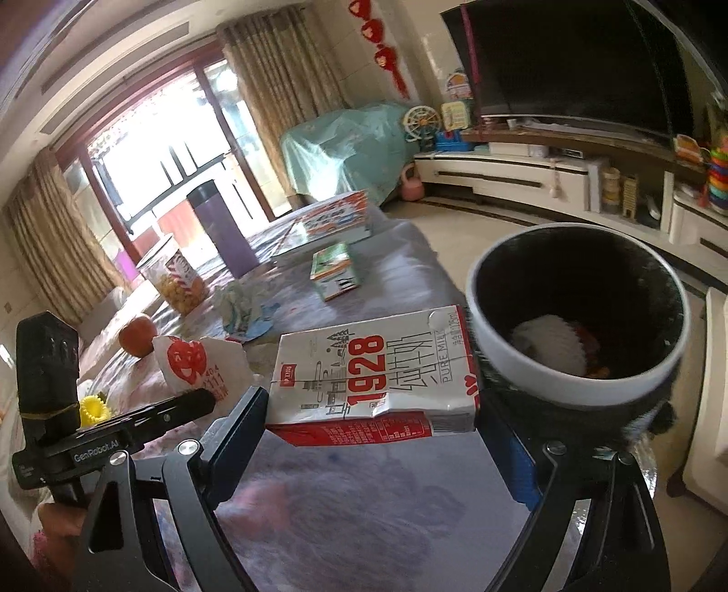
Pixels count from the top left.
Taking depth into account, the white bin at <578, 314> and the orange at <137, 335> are 28.0in apart.
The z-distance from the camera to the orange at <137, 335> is 16.2in.
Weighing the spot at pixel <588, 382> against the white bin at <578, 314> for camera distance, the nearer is the spot at pixel <588, 382>.
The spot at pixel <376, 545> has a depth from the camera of 4.6in.
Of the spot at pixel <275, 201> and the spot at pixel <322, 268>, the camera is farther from the spot at pixel <275, 201>.
